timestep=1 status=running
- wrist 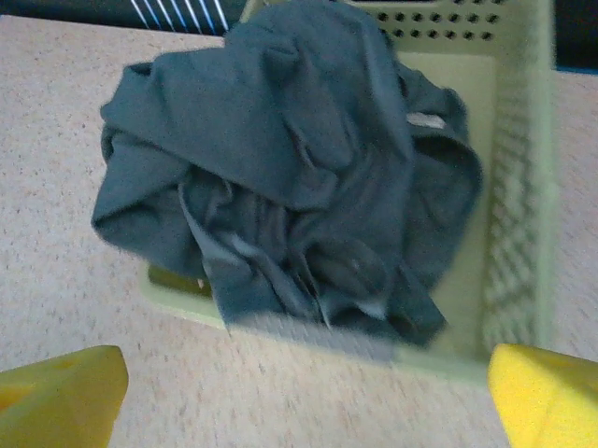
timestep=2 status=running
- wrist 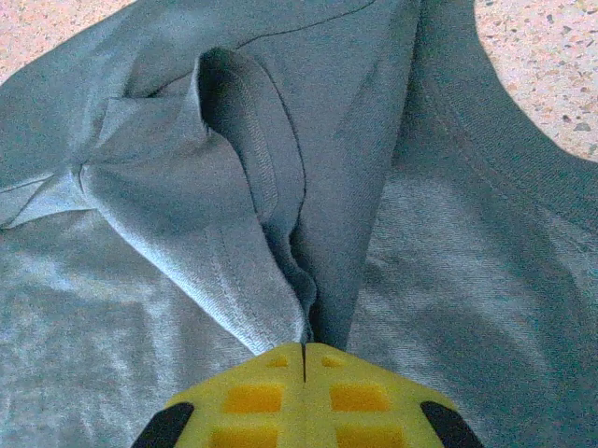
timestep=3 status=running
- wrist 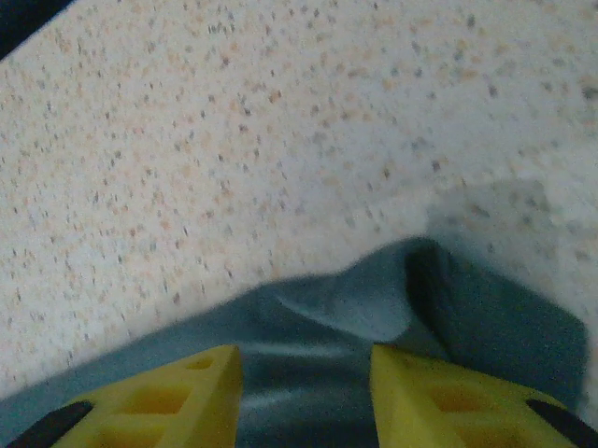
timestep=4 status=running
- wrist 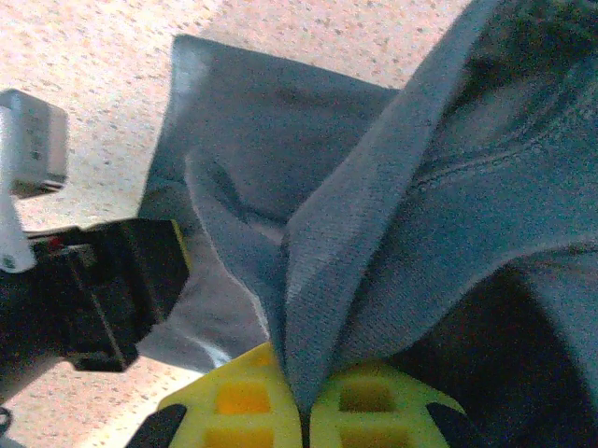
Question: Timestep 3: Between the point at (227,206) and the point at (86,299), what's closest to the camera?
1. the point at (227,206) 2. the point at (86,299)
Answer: 1

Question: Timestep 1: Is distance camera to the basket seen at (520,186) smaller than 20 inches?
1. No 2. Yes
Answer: 2

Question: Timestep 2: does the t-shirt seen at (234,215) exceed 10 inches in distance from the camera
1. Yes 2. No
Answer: 2

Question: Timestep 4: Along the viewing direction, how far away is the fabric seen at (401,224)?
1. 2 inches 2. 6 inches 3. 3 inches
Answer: 3

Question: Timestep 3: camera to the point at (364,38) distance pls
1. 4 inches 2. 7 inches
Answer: 1

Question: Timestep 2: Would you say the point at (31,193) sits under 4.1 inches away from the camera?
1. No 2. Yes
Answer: 1

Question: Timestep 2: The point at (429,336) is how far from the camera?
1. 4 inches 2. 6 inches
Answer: 2

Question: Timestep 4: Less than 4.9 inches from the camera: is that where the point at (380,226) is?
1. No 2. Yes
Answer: 2

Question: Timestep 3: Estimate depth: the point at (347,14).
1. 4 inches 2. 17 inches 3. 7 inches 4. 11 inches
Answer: 1

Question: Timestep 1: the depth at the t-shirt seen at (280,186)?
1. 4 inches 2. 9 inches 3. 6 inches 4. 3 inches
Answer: 2

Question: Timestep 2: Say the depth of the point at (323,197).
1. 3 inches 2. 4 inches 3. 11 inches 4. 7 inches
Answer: 4

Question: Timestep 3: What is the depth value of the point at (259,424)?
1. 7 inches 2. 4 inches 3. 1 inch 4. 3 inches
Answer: 2

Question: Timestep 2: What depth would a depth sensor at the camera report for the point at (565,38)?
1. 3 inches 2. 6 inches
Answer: 2

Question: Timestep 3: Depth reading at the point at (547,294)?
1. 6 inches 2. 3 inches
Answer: 2

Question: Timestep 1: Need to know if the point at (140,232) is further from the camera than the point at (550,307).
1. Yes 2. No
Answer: 1

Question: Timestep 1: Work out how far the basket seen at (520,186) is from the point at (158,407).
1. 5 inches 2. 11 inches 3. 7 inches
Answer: 2

